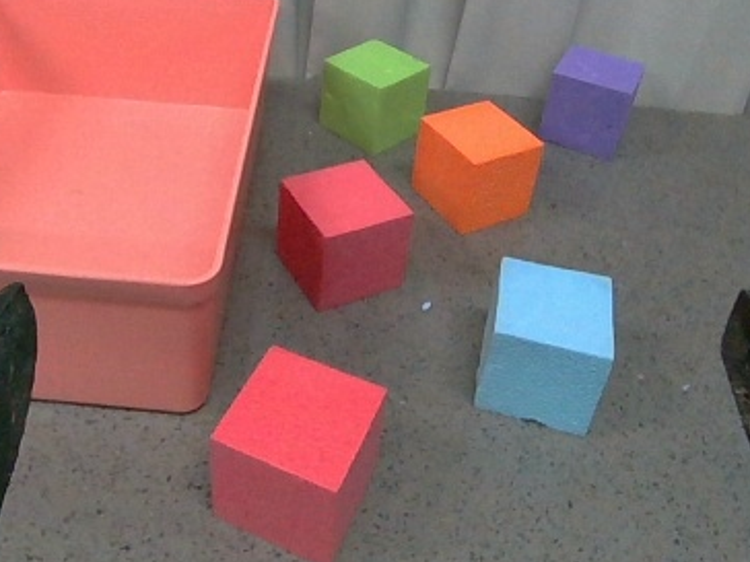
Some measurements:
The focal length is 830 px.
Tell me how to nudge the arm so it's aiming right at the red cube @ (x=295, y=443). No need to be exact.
Shift 0.01 meters left and 0.20 meters down.

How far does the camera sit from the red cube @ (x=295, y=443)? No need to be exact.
Close to 0.34 meters.

